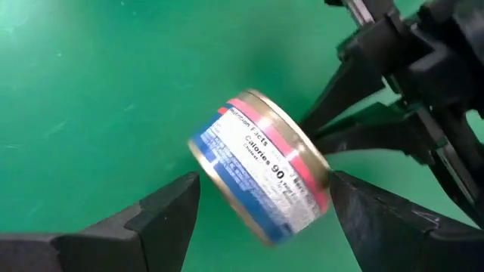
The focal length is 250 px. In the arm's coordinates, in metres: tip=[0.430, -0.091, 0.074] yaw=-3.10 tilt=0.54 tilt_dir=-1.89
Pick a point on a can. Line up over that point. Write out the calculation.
Can: pixel (260, 177)
Where the gripper would land: (266, 181)
Error right in the image ≈ -0.005 m
Error up in the image ≈ 0.001 m
Image right, in the arm's axes = (cos(yaw), sin(yaw)) = (cos(-3.10), sin(-3.10)) = (-0.999, -0.042)
Image up, in the arm's axes = (-sin(yaw), cos(yaw)) = (0.042, -0.999)
Move = error right · image right + error up · image up = -0.005 · (-0.999, -0.042) + 0.001 · (0.042, -0.999) = (0.005, -0.001) m
New position = tip + move = (0.430, -0.091) + (0.005, -0.001) = (0.435, -0.092) m
Distance to move = √(0.005² + (-0.001)²) = 0.005 m
Lined up before moving (within 0.02 m)? 0.005 < 0.02, so yes
